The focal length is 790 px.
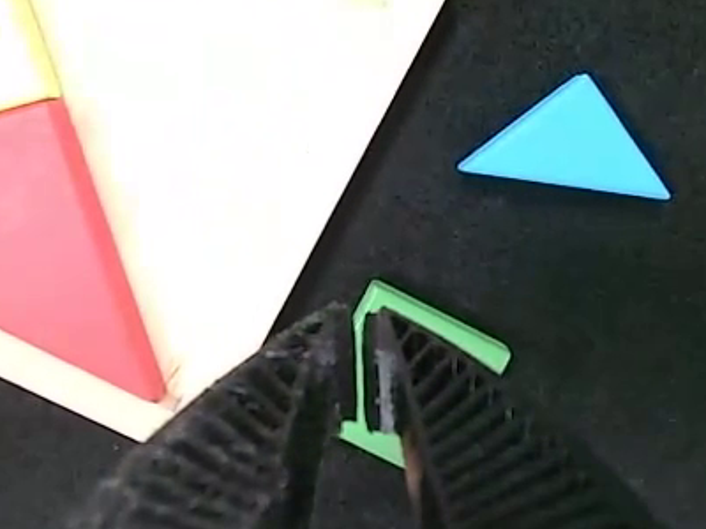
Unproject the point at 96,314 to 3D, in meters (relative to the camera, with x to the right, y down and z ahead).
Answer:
(-0.056, 0.011, 0.183)

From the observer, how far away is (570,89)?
6.50 inches

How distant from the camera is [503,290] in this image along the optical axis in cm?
18.3

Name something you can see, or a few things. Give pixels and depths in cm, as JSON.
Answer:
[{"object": "square wooden tray", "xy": [265, 115], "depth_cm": 17.6}, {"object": "light blue triangle", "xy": [572, 149], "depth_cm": 16.7}]

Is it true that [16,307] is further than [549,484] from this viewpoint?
Yes

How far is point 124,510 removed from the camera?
0.091 m

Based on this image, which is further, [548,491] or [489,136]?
[489,136]

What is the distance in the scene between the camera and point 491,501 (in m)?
0.090

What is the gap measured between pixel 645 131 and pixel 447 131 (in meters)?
0.045

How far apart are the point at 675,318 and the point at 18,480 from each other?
15.7 cm

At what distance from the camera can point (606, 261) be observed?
0.593 ft

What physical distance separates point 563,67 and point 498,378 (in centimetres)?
8.8

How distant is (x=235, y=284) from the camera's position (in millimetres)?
183

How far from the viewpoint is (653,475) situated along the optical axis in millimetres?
191

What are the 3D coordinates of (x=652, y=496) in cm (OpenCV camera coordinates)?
(7.4, 5.7, 19.2)

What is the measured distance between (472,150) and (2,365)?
114 mm

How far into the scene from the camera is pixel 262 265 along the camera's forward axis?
182mm
